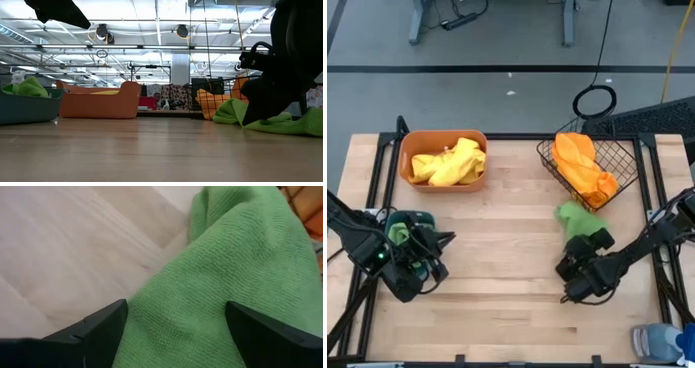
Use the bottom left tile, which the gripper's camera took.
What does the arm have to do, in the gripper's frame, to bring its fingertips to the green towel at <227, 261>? Right: 31 millimetres, up: 28 millimetres and forward: 6 millimetres
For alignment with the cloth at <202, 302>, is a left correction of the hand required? No
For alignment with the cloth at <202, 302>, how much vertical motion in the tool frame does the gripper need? Up: 4 millimetres
